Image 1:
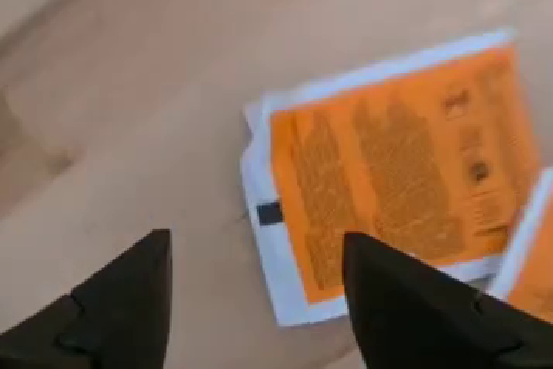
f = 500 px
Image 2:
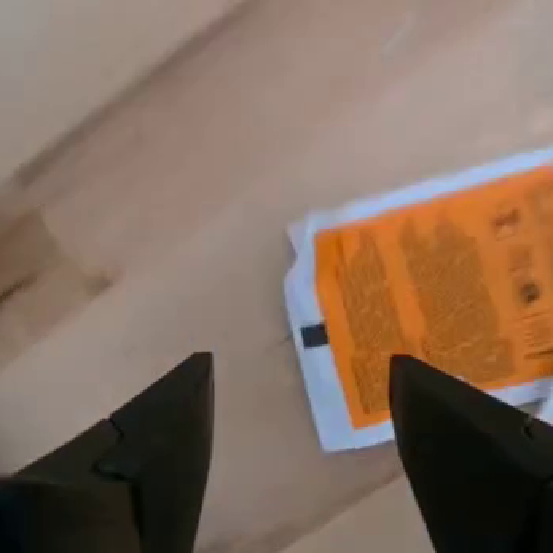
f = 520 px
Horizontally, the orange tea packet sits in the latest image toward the right.
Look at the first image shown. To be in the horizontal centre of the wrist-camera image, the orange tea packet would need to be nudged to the left.
